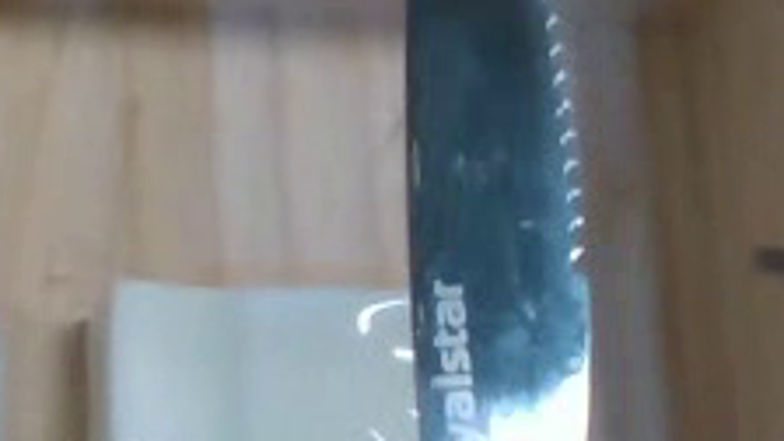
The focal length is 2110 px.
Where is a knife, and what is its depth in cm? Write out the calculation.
Position in the image: (498, 292)
Edges: (412, 250), (580, 242)
Span in the image = √((580 - 412)² + (250 - 242)²) = 168 px
True span ≈ 1.4 cm
Depth = focal length × true span / span in the image = 2110 × 1.4 / 168 = 17.6 cm
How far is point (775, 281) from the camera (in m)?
0.330
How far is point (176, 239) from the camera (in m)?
0.356
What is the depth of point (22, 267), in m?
0.351
